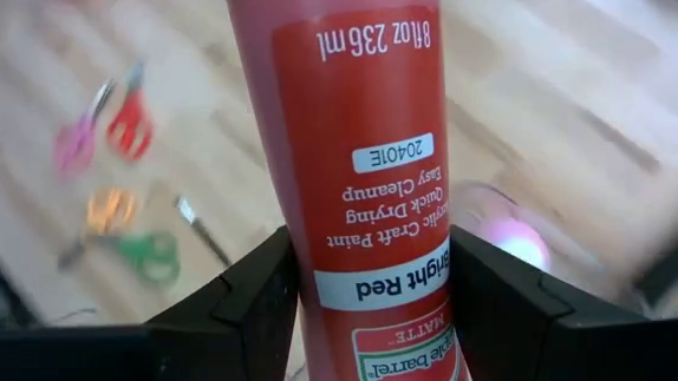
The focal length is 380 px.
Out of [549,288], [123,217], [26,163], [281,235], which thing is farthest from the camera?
[26,163]

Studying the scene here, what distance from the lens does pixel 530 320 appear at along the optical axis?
0.067 m

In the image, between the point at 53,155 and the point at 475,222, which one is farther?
the point at 53,155

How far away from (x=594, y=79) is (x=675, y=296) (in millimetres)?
207

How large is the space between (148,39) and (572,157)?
0.499 meters

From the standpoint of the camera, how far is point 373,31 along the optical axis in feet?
0.225

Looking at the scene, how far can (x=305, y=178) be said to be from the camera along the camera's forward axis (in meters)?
0.078

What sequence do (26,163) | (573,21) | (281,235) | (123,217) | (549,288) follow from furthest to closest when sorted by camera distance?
(26,163)
(123,217)
(573,21)
(281,235)
(549,288)

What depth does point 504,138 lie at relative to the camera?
381 mm

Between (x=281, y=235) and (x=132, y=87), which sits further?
(x=132, y=87)

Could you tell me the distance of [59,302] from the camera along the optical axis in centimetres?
46.2

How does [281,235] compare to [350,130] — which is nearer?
[350,130]

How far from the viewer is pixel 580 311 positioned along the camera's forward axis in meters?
0.063

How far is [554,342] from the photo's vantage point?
61 millimetres

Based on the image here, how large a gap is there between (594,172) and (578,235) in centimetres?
6.2

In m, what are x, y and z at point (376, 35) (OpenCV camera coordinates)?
(0.007, -0.028, 0.069)

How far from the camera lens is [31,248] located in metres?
0.478

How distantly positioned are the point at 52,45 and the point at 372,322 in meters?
0.610

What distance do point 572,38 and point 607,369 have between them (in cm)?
41.9

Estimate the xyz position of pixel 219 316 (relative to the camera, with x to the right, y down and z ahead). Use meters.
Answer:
(-0.019, 0.020, 0.061)

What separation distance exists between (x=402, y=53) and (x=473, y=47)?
369 millimetres

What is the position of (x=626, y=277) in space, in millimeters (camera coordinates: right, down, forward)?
(262, 80, 349)

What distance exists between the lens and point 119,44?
1.576ft
